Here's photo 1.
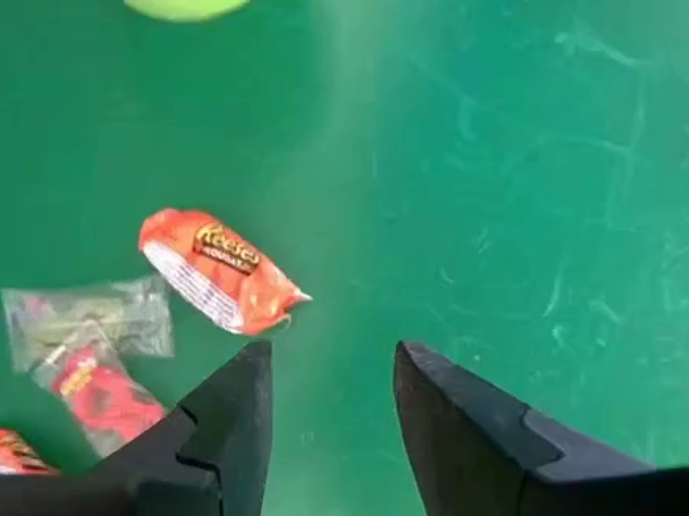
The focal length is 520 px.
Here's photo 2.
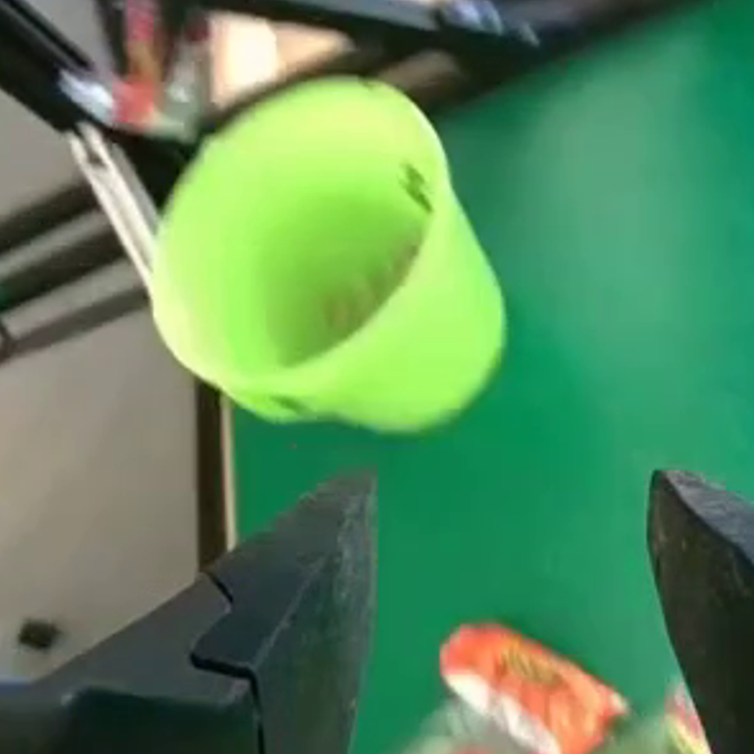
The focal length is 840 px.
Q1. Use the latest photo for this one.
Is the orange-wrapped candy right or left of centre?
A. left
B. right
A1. B

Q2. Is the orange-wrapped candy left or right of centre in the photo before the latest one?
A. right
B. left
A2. B

